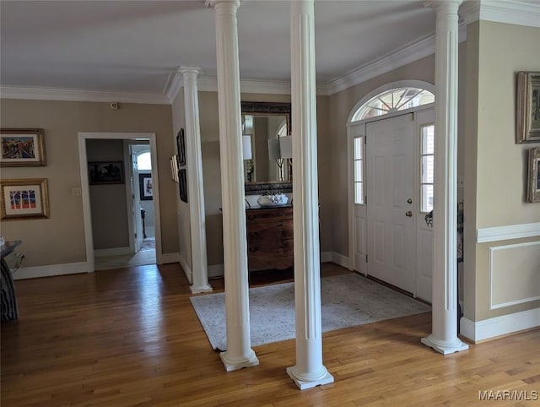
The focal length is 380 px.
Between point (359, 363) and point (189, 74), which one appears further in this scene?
point (189, 74)

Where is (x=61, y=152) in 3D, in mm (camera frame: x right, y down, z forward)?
(-2870, -702, 5180)

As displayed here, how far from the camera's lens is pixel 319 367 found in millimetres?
2445

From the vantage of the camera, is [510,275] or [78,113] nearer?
[510,275]

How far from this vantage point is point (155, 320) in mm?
3543

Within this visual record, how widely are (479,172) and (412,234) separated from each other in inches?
50.1

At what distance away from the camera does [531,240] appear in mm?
3016

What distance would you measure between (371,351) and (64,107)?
192 inches

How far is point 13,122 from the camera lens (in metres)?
4.94

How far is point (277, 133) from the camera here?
16.6 ft

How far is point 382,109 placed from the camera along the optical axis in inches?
170

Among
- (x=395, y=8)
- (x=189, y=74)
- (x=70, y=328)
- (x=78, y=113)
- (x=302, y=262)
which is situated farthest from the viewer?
(x=78, y=113)

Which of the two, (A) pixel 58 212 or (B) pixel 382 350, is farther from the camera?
(A) pixel 58 212

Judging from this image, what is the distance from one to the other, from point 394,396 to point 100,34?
11.2 feet

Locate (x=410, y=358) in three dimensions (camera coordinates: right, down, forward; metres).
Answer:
(1.01, 1.11, 2.71)

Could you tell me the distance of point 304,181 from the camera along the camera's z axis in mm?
2293

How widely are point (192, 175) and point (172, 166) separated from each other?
1.48m

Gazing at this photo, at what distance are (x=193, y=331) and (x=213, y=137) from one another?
2.44 meters

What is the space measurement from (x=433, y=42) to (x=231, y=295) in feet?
9.31

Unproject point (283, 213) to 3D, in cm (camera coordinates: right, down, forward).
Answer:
(16, 12, 465)

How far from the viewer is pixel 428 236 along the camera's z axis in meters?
3.70

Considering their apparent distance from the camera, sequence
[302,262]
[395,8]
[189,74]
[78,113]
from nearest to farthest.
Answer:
[302,262] < [395,8] < [189,74] < [78,113]

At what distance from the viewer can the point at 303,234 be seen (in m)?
2.32
